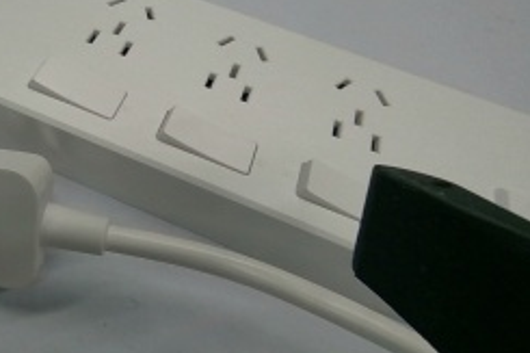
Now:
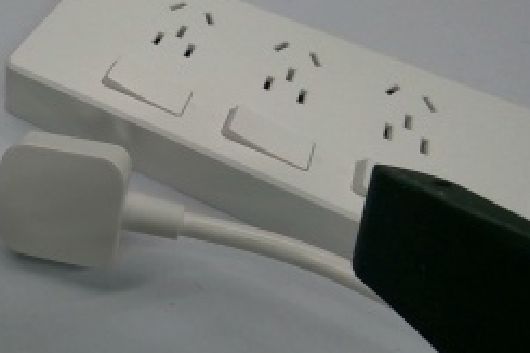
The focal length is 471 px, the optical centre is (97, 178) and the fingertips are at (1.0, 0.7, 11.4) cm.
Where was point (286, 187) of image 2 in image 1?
[225, 193]
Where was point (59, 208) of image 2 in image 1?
out of view
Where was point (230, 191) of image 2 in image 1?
[168, 199]
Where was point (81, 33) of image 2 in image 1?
[8, 34]
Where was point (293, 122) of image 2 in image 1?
[234, 122]
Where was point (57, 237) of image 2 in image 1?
out of view
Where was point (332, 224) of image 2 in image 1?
[275, 232]
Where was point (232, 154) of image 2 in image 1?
[167, 160]
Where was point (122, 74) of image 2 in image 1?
[50, 77]
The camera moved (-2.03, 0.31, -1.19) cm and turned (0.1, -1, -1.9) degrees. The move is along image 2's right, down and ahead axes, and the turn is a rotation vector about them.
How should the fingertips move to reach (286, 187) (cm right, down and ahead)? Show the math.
Same point in image 1: (225, 193)
Lens distortion: small
Corrected for the turn = (225, 193) rotated by (-0.1, 1, 1.9) degrees = (233, 198)
Disparity in x = 233 − 286 = -53 px
Pixels from centre = 233 − 97 = 136 px
Depth = (focal length × move right − pixels from centre × move ahead) / disparity = (471 × (-2.03) − 136 × (-1.19)) / (-53) = (-956.13 − (-161.84)) / (-53) = -794.29 / (-53) = 15.0 cm
Right of the camera = (x − centre x) × depth / focal length = (286 − 97) × 15.0 / 471 = 6.0 cm
Down from the camera = (y − centre y) × depth / focal length = (187 − 178) × 15.0 / 471 = 0.3 cm
Offset = (right, down, depth) − fingertips = (6.0, 0.3, 15.0) − (1.0, 0.7, 11.4) = (5.0, -0.4, 3.6) cm
Would the fingertips close on that exact spot? no
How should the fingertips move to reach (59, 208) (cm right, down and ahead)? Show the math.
Same point in image 1: out of view, so can't triangulate
Depth ≈ 13.6 cm
Right of the camera = (x − centre x) × depth / focal length = (59 − 97) × 13.6 / 471 = -1.1 cm
Down from the camera = (y − centre y) × depth / focal length = (208 − 178) × 13.6 / 471 = 0.9 cm
Offset = (right, down, depth) − fingertips = (-1.1, 0.9, 13.6) − (1.0, 0.7, 11.4) = (-2.1, 0.2, 2.2) cm
Would the fingertips close on that exact spot? no
